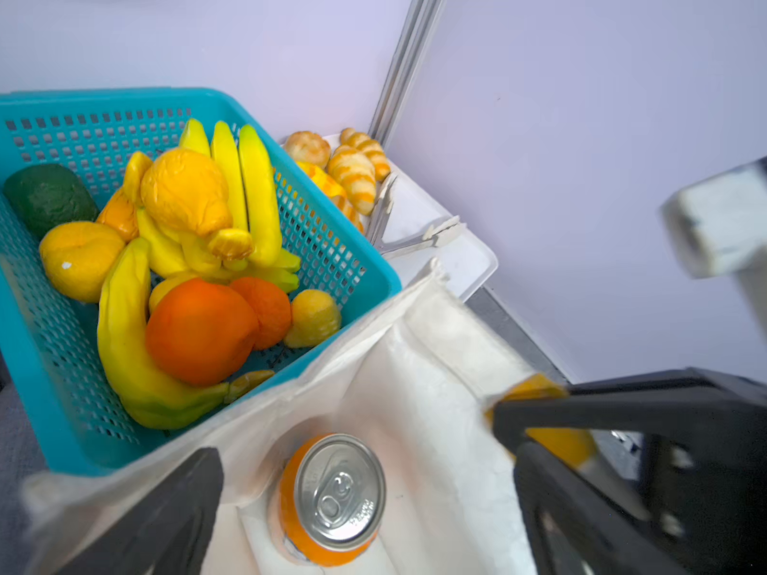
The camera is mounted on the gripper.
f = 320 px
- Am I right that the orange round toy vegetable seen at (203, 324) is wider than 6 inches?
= no
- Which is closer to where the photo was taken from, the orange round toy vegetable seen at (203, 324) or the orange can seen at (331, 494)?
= orange can
